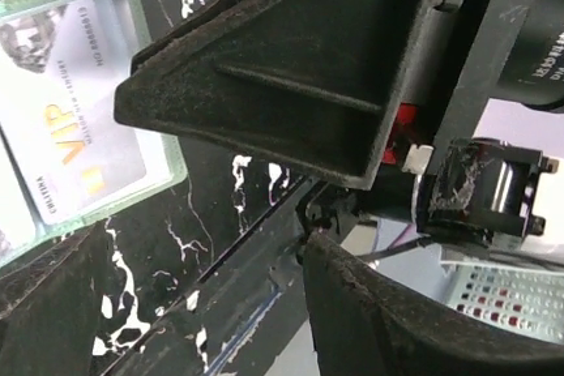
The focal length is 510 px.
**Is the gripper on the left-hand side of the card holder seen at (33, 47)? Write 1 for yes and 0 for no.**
0

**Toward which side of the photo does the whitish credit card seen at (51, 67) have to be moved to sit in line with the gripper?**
right

